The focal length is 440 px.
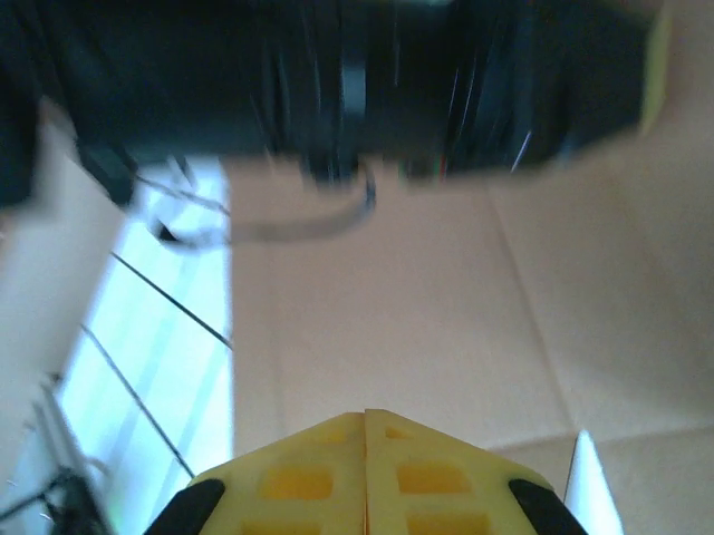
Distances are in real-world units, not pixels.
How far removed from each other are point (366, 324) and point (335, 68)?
16.3 centimetres

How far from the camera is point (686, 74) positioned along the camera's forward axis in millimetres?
175

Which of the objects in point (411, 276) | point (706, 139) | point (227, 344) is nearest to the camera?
point (706, 139)

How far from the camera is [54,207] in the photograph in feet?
1.764

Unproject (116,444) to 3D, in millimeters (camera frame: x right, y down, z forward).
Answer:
(-227, 162, 412)

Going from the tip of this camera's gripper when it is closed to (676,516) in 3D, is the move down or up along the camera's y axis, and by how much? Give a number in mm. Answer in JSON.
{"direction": "down", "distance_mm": 46}

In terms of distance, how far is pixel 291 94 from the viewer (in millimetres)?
112

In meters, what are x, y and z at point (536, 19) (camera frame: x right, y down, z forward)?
(0.044, -0.062, 0.107)

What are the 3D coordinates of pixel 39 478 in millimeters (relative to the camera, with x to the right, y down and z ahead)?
(-368, 240, 506)

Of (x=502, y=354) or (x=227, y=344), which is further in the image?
(x=227, y=344)

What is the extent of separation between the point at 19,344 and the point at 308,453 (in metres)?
0.656

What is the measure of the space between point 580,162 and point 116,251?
52.2cm

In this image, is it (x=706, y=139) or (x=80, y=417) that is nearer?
(x=706, y=139)

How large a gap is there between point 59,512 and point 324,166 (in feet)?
1.564

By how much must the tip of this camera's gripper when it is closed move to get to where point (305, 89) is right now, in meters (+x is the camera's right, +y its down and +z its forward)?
(-0.015, -0.081, 0.018)

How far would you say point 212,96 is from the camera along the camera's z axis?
10.8cm

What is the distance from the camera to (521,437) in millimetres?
181

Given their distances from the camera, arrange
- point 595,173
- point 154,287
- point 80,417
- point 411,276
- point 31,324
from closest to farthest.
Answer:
1. point 595,173
2. point 411,276
3. point 154,287
4. point 80,417
5. point 31,324

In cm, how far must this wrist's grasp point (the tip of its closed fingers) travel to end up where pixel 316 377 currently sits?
17.5

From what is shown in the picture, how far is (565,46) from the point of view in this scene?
0.116 m

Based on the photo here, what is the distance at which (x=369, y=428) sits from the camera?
80mm

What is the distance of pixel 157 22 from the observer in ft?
0.325

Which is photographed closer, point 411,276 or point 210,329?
point 411,276

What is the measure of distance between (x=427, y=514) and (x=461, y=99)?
0.108m

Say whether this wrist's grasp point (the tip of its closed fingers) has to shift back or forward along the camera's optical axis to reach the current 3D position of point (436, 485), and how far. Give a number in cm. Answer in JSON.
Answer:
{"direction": "back", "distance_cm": 2.2}

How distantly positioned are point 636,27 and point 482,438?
16.1 cm

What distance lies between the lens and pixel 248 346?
31.5cm
